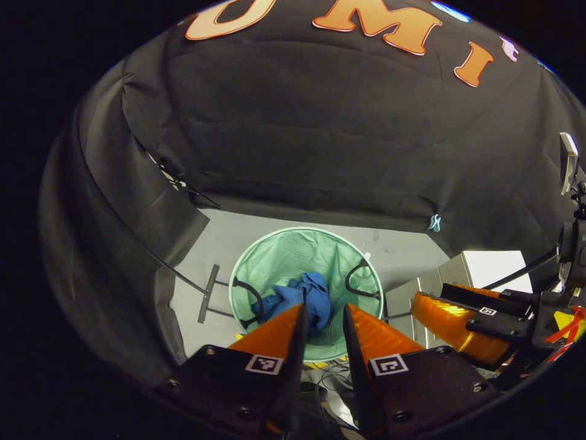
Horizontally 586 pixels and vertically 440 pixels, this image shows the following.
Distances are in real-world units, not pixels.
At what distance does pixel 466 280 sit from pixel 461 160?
2.045ft

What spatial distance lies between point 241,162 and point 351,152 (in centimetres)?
44.6

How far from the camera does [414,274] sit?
869mm

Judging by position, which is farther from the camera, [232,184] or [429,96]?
[232,184]

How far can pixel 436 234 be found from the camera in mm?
1047

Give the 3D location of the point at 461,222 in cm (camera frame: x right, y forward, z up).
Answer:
(99.4, 84.3, -1.6)

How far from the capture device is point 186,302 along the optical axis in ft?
2.262

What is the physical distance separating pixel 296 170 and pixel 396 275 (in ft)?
2.493

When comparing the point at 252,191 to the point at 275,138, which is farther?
the point at 252,191

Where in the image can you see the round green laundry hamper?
[280, 256]

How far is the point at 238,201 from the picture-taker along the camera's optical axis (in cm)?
97.2

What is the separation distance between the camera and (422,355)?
5.6 cm

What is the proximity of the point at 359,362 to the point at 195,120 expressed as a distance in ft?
2.832

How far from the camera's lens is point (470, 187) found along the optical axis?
639 mm

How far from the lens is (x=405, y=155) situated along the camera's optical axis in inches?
25.58

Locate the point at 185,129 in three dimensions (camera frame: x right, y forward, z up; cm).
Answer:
(-46.8, 64.5, 41.5)

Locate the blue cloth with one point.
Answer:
(298,300)

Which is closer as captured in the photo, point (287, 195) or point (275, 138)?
point (275, 138)

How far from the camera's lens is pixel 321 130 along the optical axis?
613 mm
